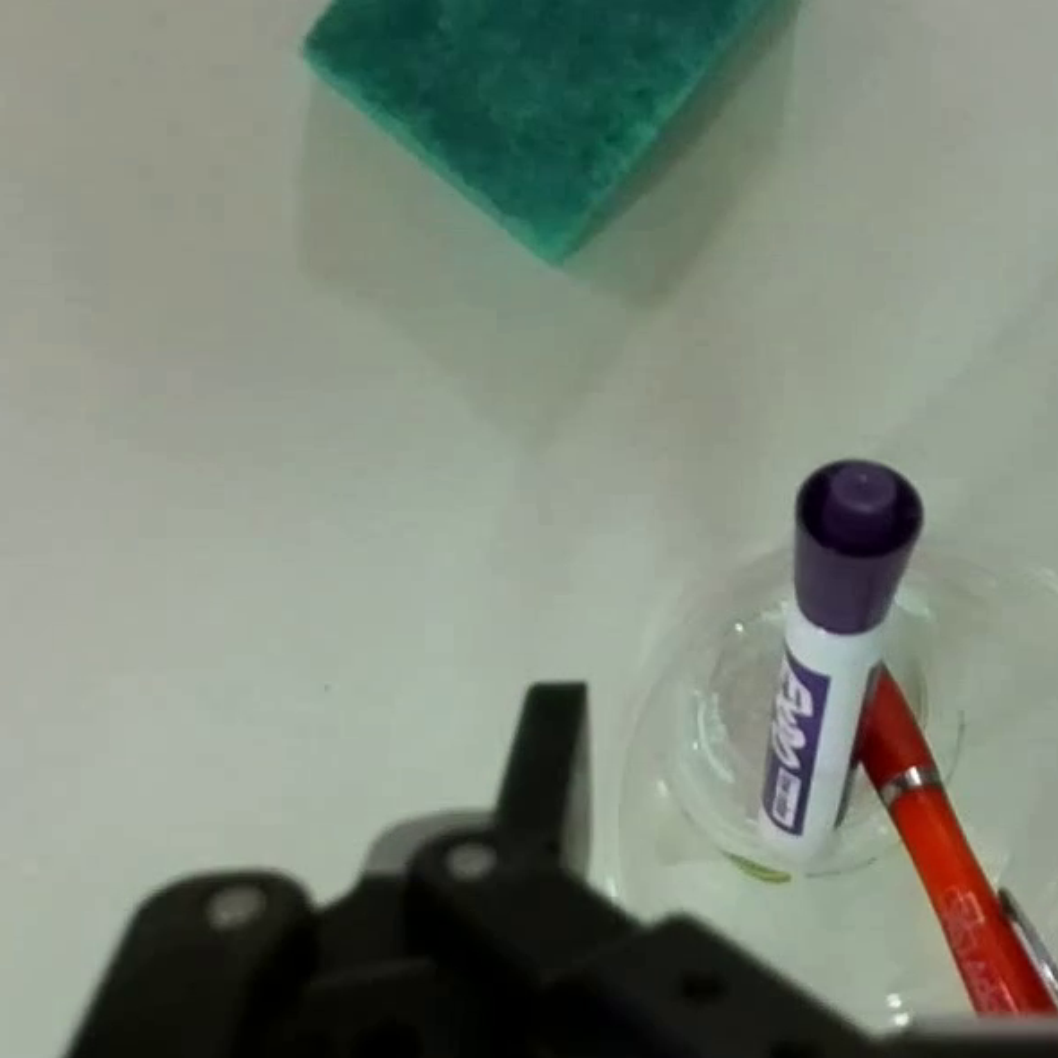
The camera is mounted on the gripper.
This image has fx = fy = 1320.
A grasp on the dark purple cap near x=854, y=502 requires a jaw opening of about 0.6 inches.
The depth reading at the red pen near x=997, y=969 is 8.9 inches.
